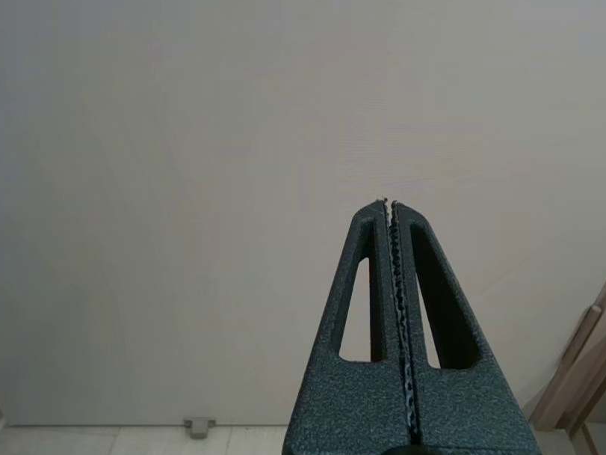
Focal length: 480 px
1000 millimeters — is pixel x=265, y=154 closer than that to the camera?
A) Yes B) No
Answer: A) Yes
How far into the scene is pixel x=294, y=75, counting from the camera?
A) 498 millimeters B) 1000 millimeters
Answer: A) 498 millimeters
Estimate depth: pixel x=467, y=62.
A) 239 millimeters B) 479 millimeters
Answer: B) 479 millimeters
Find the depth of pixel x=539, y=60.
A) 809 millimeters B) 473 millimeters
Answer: B) 473 millimeters
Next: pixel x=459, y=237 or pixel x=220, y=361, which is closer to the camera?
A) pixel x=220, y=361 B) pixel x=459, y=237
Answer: B) pixel x=459, y=237
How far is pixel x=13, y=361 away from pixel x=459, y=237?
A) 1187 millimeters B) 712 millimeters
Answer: B) 712 millimeters
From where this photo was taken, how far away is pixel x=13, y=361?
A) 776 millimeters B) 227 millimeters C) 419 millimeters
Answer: A) 776 millimeters
